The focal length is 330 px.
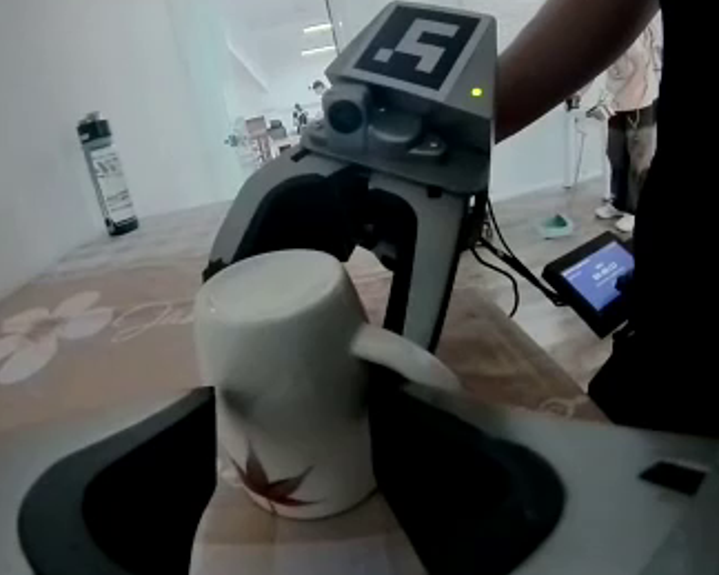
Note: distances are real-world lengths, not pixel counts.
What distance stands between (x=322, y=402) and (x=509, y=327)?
0.156 metres

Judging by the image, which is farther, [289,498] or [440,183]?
[440,183]

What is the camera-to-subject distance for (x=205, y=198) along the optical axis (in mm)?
1379

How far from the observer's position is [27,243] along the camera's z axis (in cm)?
40.4

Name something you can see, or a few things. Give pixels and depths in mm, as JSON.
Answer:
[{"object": "cup", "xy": [285, 380], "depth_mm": 100}]

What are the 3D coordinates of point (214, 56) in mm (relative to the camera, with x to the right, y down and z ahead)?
(-901, -1465, 1670)

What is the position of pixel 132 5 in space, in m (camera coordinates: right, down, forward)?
(-0.768, -0.960, 0.724)

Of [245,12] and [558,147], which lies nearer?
[245,12]

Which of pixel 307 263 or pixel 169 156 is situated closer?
pixel 307 263

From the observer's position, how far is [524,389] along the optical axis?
175 mm

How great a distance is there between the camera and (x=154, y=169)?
0.912 meters

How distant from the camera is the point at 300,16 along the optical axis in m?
2.023

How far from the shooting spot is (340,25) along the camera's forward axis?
211.0cm

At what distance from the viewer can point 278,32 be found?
2.059 metres

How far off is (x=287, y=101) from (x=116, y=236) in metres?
2.375

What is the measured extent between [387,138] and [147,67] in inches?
49.28

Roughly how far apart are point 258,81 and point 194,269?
257.2 cm

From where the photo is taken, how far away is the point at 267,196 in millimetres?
165
